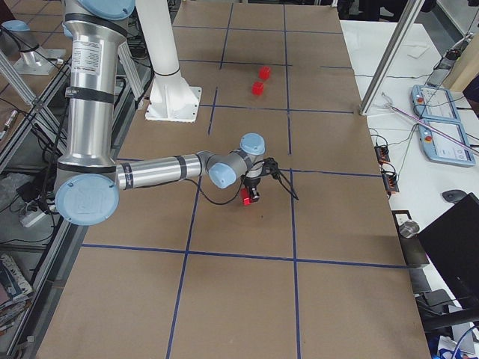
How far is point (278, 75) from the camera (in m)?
1.636
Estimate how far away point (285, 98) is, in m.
1.517
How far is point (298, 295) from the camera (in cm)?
93.9
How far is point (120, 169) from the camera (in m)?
0.755
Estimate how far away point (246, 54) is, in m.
1.771
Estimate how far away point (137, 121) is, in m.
1.407
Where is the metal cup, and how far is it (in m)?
(407, 229), 1.084 m
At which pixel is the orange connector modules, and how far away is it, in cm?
(389, 178), 128.9 cm
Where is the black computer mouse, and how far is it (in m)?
(453, 196), 1.259 m
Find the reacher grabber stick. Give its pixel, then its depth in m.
(391, 105), 1.648 m
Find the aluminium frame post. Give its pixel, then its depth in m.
(406, 19), 1.050 m
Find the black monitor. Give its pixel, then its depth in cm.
(451, 244), 85.9 cm
